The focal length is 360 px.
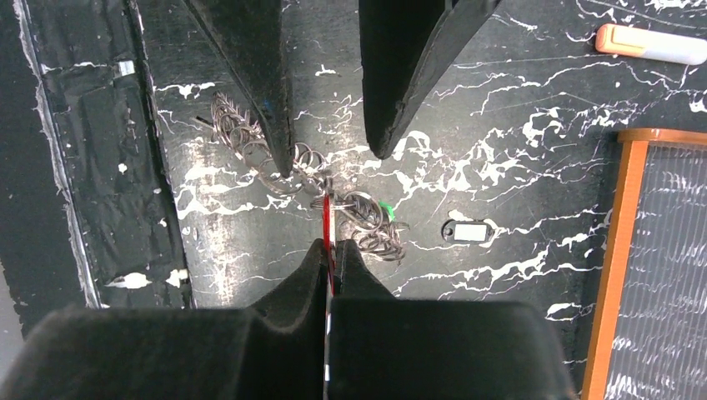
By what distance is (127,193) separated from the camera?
0.279m

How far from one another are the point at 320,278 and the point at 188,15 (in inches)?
10.22

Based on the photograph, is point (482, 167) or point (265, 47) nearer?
point (265, 47)

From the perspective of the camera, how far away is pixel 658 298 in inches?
15.13

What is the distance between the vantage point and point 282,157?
13.1 cm

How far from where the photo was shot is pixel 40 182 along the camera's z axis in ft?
0.864

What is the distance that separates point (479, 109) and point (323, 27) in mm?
152

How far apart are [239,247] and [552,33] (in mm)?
335

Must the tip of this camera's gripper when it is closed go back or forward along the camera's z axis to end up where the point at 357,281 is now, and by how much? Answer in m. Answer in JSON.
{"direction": "back", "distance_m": 0.054}

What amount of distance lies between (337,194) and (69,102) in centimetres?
21.0

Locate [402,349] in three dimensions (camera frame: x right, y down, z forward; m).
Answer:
(0.004, 0.013, 0.031)

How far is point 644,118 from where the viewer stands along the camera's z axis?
355 millimetres

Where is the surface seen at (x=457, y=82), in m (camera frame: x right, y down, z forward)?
(0.090, -0.105, 0.314)

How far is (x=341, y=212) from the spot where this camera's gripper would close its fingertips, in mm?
162

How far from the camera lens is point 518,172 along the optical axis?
33.6cm

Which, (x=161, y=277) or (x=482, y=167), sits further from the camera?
(x=482, y=167)

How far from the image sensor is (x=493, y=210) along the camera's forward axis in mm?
337

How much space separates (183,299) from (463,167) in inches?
10.52

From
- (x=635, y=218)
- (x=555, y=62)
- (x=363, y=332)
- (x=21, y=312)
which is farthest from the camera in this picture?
(x=635, y=218)

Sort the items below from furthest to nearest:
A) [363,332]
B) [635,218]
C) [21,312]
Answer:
[635,218], [21,312], [363,332]

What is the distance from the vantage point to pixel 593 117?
344mm

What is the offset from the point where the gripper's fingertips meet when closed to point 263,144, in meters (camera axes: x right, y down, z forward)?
(-0.065, -0.065, 0.142)

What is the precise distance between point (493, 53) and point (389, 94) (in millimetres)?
235

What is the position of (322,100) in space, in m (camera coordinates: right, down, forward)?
(-0.026, -0.084, 0.295)

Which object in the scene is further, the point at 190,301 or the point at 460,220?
the point at 460,220

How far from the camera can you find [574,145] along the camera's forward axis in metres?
0.344

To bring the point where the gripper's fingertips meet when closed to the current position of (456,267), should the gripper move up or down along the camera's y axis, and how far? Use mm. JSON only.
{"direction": "down", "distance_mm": 42}
